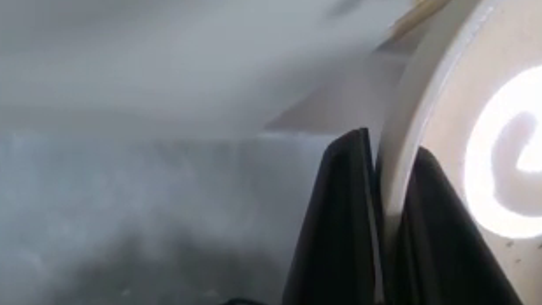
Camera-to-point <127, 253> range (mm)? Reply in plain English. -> The distance between the camera and point <127, 253> comes out to 811 millimetres.
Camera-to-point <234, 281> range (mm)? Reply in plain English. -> The distance between the camera and point <234, 281> comes out to 857 millimetres.
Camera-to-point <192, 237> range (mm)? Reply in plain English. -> The distance between the camera and point <192, 237> comes out to 845 millimetres.
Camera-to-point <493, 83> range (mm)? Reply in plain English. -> The distance between the camera and point <493, 83> comes out to 148 millimetres.
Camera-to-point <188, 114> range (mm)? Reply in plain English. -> The distance between the camera and point <188, 114> comes out to 643 millimetres.
